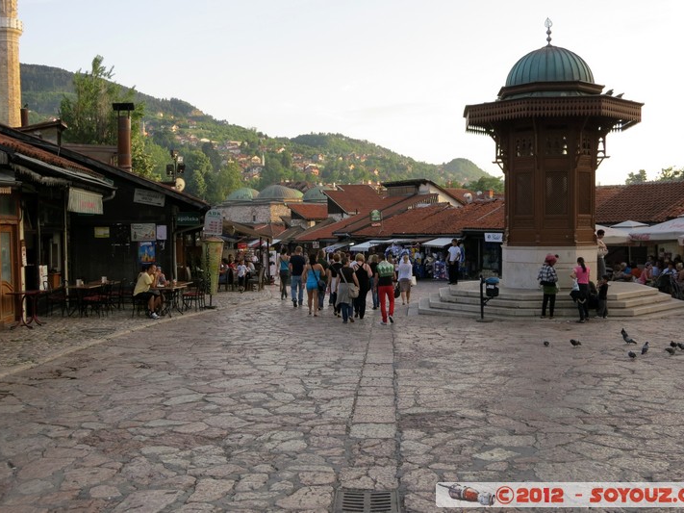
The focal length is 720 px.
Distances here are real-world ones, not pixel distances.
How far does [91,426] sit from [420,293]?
19172mm

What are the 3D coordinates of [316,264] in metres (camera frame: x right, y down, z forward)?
(-0.67, 0.20, 18.49)

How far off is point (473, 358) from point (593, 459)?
503cm

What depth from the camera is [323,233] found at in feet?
179

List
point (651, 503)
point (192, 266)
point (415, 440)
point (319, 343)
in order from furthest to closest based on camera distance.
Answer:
point (192, 266)
point (319, 343)
point (415, 440)
point (651, 503)

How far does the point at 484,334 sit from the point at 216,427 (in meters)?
7.77

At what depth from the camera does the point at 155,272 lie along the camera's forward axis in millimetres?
17553

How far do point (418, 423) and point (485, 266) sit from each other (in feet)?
91.5

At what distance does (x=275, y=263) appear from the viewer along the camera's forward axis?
43019 millimetres

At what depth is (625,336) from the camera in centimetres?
1170

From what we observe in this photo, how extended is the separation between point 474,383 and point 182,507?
4811mm

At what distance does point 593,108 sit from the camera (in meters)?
16.6

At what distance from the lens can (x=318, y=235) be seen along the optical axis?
180 ft

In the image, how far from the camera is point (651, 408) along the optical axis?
7352mm

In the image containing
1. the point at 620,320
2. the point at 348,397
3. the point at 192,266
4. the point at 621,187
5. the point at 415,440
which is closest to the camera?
the point at 415,440

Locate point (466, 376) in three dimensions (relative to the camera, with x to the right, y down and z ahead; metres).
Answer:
(1.60, 1.55, 9.24)

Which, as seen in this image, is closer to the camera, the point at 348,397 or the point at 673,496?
the point at 673,496

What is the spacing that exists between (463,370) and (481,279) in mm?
6480

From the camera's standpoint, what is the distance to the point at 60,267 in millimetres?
18738

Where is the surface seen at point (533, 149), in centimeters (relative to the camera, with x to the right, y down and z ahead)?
(464, -259, 1732)

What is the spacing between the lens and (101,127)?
40.8 metres

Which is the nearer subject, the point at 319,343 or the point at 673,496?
the point at 673,496

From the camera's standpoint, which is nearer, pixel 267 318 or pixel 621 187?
pixel 267 318
